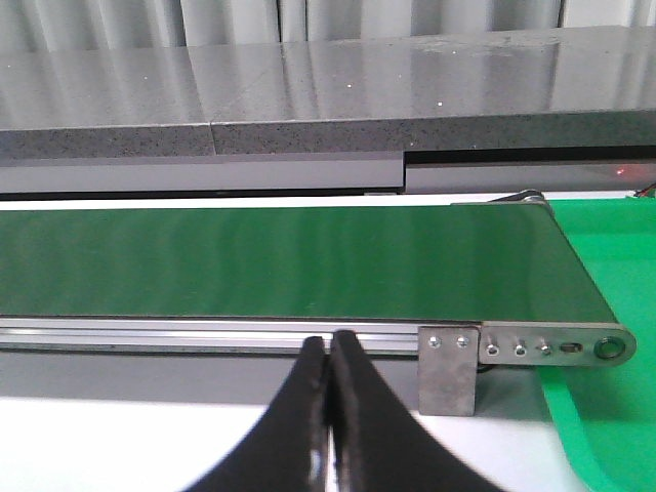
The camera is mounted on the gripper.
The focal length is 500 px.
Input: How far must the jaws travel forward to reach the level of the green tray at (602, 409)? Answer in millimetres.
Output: 155 millimetres
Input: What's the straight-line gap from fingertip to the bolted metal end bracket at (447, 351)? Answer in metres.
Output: 0.191 metres
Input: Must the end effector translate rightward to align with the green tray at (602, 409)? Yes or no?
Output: yes
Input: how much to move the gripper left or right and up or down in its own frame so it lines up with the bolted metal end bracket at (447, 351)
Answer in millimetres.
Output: right: 67 millimetres / down: 95 millimetres
